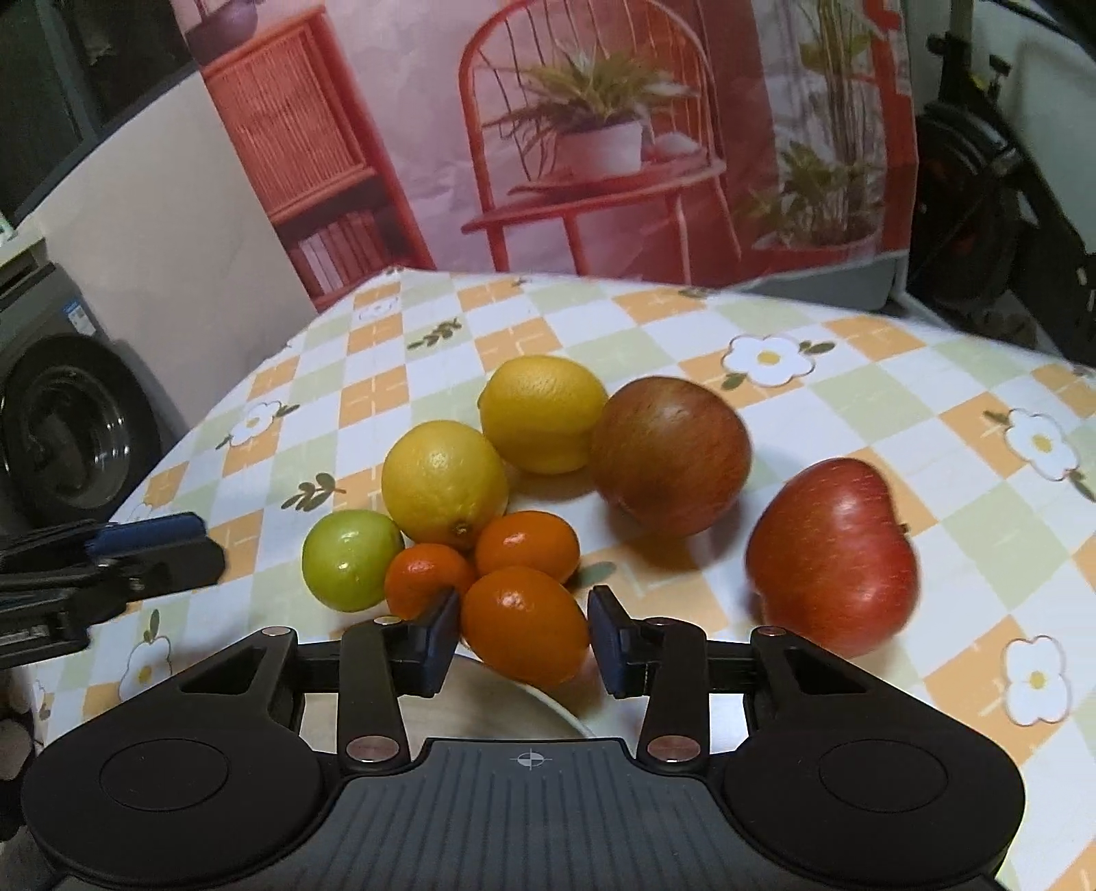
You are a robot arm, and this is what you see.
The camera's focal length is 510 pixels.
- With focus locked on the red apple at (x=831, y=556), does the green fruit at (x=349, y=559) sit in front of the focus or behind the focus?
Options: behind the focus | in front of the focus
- behind the focus
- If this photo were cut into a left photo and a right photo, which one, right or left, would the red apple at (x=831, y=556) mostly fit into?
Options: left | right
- right
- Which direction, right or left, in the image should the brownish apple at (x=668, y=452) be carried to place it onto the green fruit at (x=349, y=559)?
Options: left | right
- left
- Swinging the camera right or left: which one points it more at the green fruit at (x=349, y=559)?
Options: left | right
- left
